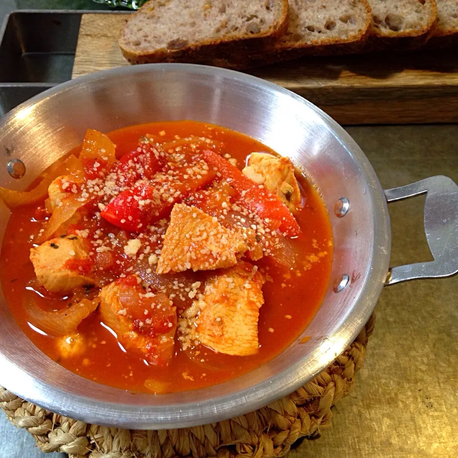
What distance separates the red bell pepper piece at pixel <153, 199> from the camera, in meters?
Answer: Its depth is about 0.303 meters.
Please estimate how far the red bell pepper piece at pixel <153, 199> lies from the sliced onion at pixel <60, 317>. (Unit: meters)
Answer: It comes to 0.065 meters.
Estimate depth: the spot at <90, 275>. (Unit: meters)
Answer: Somewhere near 0.288 meters.
